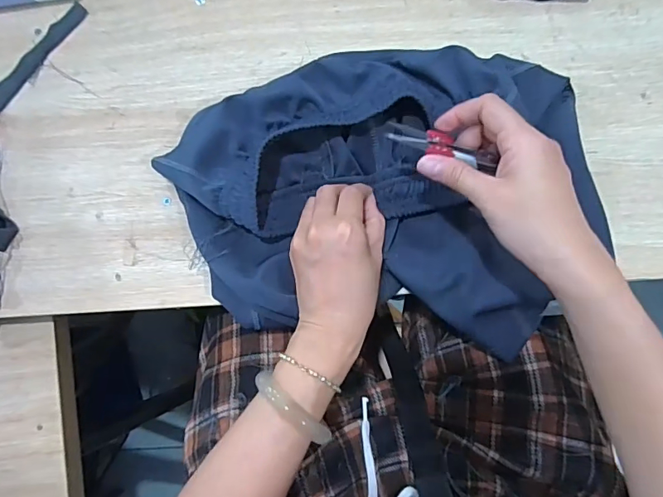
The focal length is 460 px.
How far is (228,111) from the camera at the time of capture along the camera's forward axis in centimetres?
39.6

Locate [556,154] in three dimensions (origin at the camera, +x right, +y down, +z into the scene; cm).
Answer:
(14.6, -6.1, 30.1)

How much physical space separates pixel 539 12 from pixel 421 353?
1.130 feet

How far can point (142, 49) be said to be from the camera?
454mm

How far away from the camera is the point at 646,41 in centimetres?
42.5

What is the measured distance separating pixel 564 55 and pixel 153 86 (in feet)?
1.276

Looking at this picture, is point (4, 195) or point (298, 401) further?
point (4, 195)

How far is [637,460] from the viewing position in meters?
0.292

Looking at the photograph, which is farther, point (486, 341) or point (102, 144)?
point (102, 144)

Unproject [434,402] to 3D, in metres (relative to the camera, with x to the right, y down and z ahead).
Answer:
(0.091, 0.136, 0.410)

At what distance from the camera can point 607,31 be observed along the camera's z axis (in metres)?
0.429

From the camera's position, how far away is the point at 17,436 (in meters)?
0.451

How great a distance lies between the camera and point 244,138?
1.301 ft

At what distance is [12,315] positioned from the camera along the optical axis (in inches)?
16.96

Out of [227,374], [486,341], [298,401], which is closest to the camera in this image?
[298,401]

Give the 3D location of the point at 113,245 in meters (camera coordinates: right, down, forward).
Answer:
(-0.202, -0.003, 0.429)

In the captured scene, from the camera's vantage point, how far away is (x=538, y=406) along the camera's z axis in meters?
0.388

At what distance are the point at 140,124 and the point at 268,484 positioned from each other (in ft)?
1.109

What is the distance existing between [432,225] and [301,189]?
0.391 ft

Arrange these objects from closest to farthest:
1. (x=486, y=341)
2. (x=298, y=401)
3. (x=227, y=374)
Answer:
1. (x=298, y=401)
2. (x=486, y=341)
3. (x=227, y=374)

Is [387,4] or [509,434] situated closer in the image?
[509,434]

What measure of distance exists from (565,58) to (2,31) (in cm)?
54.6
